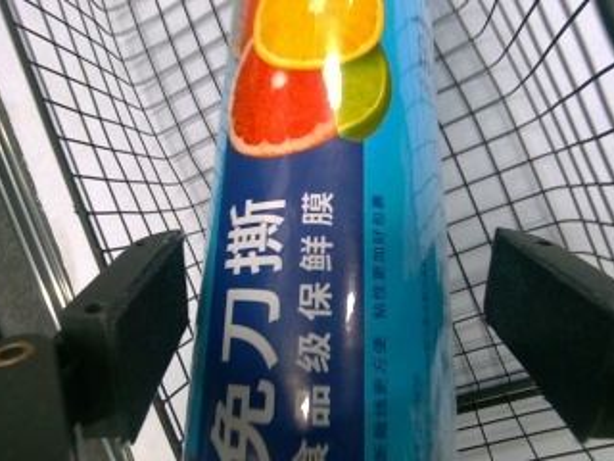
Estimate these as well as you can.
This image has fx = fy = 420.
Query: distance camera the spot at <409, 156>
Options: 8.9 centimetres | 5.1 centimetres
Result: 8.9 centimetres
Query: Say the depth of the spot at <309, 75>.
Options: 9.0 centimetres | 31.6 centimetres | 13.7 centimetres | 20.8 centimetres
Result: 9.0 centimetres
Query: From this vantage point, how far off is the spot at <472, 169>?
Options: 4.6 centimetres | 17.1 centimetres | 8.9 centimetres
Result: 17.1 centimetres
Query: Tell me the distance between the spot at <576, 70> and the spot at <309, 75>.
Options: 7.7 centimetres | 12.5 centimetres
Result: 12.5 centimetres
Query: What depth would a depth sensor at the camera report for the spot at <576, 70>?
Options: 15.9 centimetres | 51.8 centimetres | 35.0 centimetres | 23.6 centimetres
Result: 15.9 centimetres
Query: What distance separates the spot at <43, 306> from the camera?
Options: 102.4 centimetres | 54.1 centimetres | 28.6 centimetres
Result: 102.4 centimetres
